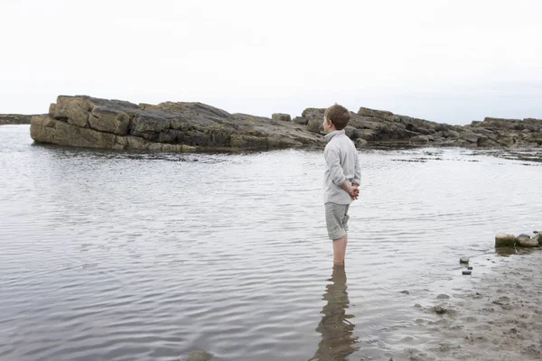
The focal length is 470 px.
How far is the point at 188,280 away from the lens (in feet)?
23.5

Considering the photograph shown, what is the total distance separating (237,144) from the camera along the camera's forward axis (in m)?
51.1

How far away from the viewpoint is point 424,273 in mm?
7531

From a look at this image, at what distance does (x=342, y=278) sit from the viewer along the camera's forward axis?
23.6 feet

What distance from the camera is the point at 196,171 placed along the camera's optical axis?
27.6 m

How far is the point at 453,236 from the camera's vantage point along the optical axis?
10422mm

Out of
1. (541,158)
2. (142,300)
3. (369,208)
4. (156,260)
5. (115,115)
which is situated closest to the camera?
(142,300)

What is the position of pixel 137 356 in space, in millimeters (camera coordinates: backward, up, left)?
(-4559, -1723, 1300)

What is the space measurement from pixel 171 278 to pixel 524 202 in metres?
13.2

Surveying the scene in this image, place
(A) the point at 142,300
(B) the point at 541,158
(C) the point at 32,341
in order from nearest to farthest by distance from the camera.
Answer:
(C) the point at 32,341
(A) the point at 142,300
(B) the point at 541,158

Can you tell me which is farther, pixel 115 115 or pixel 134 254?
pixel 115 115

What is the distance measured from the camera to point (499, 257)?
852 centimetres

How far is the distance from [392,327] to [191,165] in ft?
88.3

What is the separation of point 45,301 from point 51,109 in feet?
154

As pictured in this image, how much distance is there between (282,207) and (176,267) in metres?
7.44

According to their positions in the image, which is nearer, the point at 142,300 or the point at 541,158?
the point at 142,300

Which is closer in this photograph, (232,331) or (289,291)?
(232,331)

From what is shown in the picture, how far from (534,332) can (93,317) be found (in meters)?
4.94

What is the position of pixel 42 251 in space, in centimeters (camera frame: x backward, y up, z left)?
(-915, -139, 448)

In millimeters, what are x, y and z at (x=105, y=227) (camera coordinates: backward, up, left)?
(-11555, -1173, 4099)

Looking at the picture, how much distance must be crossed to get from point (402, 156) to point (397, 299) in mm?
36686

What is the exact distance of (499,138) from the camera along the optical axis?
227ft

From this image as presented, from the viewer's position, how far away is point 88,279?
7250mm
